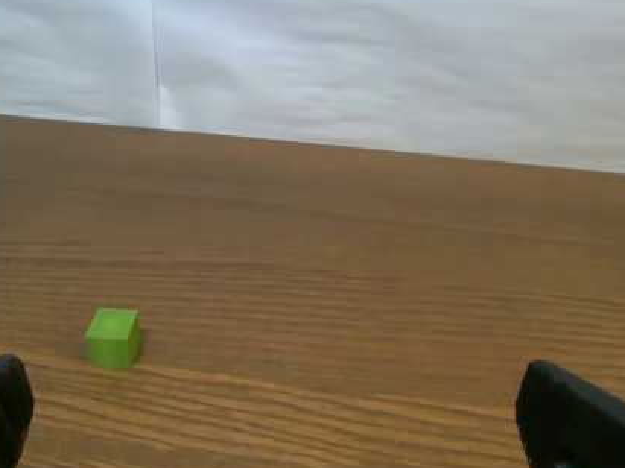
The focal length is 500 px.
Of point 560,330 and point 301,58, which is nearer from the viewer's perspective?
point 560,330

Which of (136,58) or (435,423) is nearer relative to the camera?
(435,423)

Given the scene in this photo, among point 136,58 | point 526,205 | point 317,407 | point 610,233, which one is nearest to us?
point 317,407

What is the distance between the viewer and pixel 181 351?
326 mm

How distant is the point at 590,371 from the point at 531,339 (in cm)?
4.1

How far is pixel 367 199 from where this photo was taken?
0.527 metres

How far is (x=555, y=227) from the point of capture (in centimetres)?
51.4

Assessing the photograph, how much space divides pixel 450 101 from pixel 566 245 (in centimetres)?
21.5

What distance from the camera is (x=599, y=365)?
0.359 metres

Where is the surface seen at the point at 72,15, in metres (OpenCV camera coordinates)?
(-0.285, -0.259, 0.564)

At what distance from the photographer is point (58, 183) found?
0.499m

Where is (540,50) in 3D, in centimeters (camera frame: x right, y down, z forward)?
(24.9, -20.2, 56.3)

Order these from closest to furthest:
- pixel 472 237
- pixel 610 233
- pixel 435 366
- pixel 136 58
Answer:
pixel 435 366
pixel 472 237
pixel 610 233
pixel 136 58

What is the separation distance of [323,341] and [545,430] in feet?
0.863

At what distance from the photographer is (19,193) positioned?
475 millimetres

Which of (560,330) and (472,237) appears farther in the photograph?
(472,237)

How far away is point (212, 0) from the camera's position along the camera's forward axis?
1.800 ft

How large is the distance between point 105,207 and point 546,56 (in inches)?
19.63

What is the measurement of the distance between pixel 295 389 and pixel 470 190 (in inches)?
13.66

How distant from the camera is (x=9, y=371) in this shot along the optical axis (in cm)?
8.6

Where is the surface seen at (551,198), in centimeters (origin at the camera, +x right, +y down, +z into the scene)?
(26.3, -4.0, 56.9)

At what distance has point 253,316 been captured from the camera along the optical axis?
14.25 inches

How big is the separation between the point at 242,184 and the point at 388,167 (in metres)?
0.178
